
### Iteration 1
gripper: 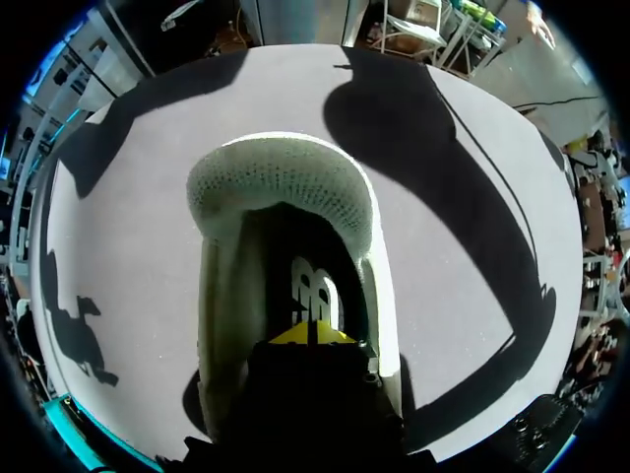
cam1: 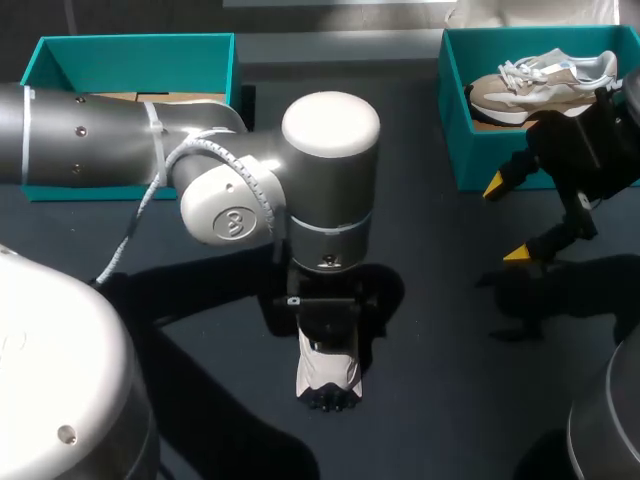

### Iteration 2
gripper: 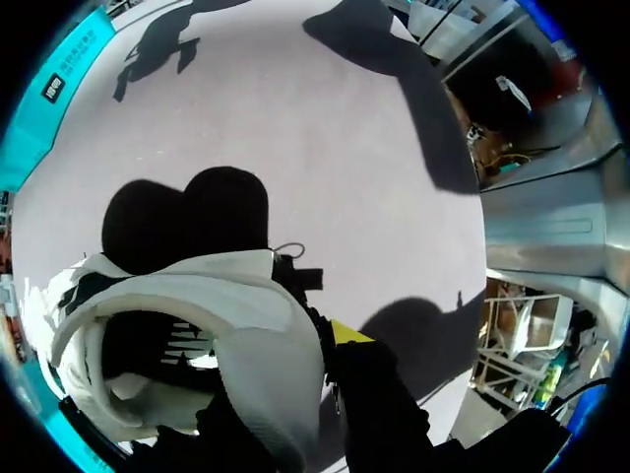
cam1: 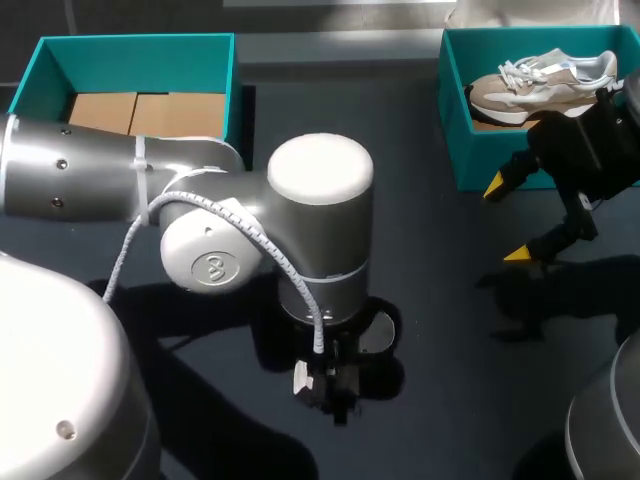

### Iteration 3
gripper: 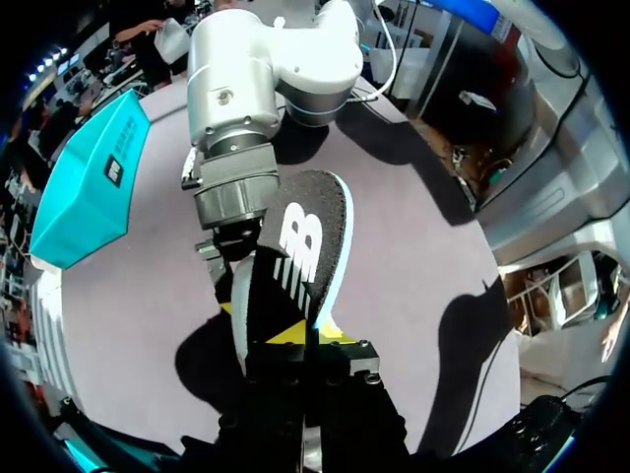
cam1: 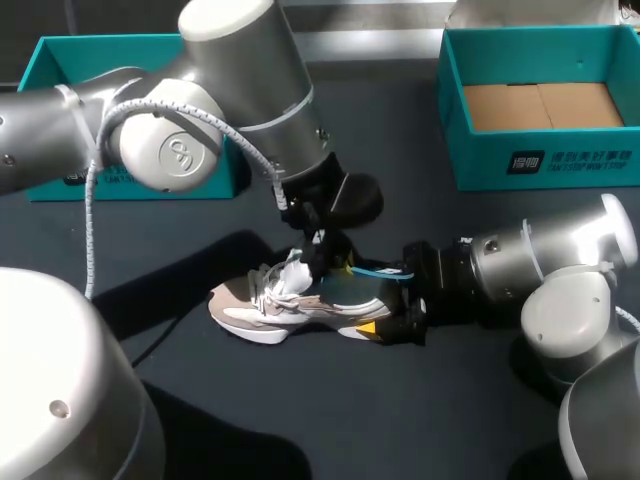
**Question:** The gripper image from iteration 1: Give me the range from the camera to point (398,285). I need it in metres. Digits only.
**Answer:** 0.153

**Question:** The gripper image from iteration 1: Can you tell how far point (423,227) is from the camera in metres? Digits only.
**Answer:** 0.158

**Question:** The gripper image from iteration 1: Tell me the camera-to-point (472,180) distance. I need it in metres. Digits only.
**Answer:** 0.167

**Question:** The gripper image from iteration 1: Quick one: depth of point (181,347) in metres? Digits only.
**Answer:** 0.141

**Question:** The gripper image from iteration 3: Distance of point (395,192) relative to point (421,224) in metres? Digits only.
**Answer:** 0.068

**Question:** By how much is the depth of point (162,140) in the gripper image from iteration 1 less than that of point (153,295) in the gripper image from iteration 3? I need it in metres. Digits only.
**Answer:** 0.078

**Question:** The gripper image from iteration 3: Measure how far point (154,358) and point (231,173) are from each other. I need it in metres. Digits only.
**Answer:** 0.288

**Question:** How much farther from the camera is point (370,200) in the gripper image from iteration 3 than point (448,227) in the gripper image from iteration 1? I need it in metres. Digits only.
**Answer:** 0.154

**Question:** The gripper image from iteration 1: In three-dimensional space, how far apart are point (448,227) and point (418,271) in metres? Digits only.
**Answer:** 0.052

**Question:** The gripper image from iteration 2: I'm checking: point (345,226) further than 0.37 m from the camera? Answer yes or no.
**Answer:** no

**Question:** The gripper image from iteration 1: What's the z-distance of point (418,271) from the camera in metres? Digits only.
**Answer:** 0.154

